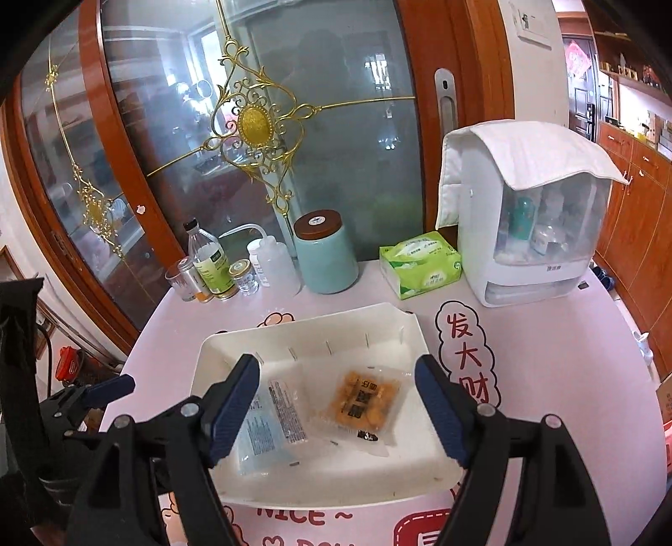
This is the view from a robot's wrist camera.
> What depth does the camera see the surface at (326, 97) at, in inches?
14.1 in
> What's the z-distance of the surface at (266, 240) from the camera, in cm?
45.6 cm
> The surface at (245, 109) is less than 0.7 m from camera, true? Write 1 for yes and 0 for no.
1
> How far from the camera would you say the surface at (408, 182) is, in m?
0.471 m
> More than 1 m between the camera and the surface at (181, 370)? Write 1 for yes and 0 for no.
0
